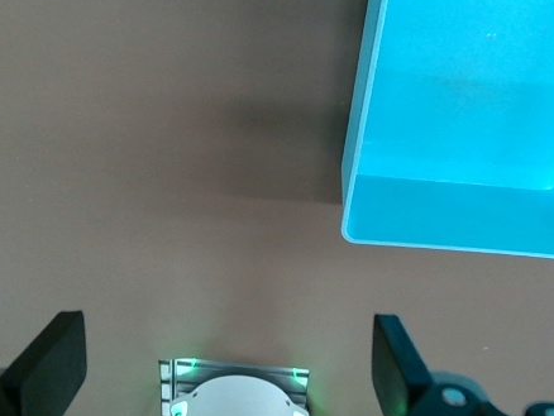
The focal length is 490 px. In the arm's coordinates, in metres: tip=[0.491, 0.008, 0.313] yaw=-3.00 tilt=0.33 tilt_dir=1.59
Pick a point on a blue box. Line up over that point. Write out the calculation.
Blue box: at (509, 127)
Spot straight below the gripper: (264, 64)
Offset right in the image ~ 0.234 m
Offset up in the image ~ -0.060 m
Image right, in the arm's axes = (cos(yaw), sin(yaw)) = (cos(-3.00), sin(-3.00)) = (-0.990, -0.141)
Image up, in the arm's axes = (-sin(yaw), cos(yaw)) = (0.141, -0.990)
Move = offset right * image right + offset up * image up = 0.234 * (-0.990, -0.141) + (-0.060) * (0.141, -0.990) = (-0.240, 0.026) m
Target = tip + move = (0.491, 0.008) + (-0.240, 0.026) = (0.251, 0.034) m
Length of the move = sqrt((-0.240)**2 + 0.026**2) = 0.241 m
Lined up to begin with (within 0.02 m)? 0.241 >= 0.02, so no
